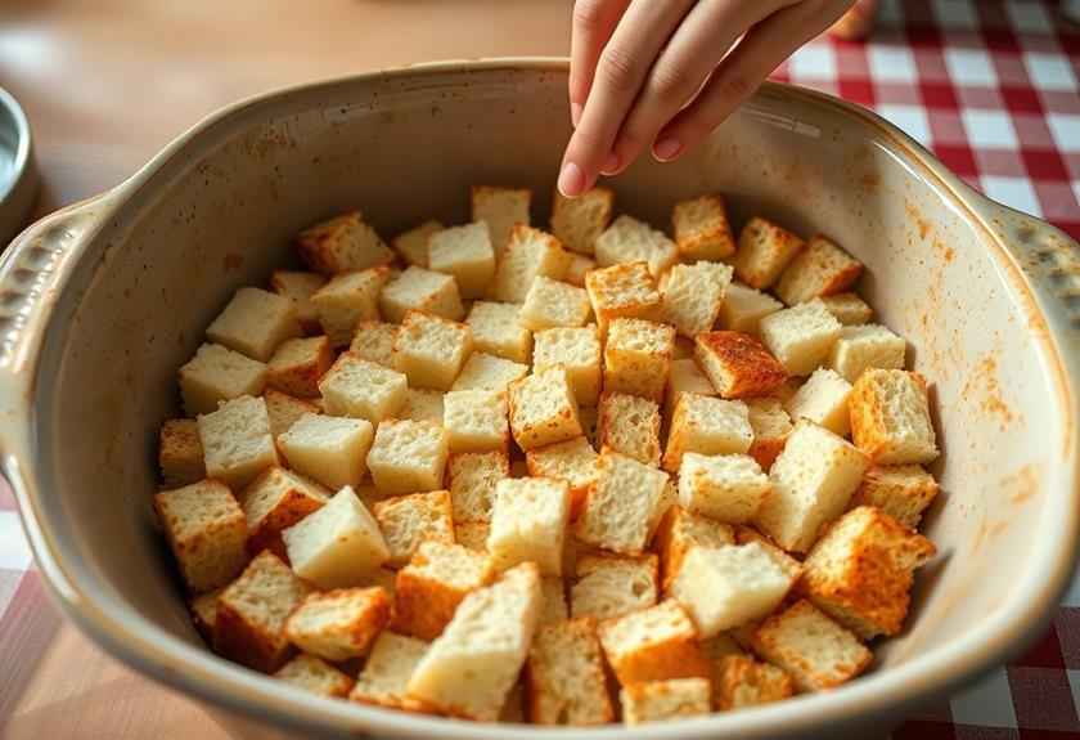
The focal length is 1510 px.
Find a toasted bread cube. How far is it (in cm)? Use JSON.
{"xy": [481, 647], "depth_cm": 36.9}
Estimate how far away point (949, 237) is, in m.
0.461
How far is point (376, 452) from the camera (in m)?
0.451
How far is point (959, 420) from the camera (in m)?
0.449
